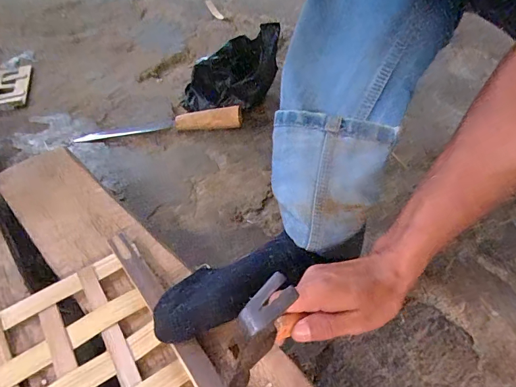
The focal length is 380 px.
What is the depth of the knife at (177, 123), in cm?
74.3
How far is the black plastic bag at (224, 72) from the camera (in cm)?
78.3
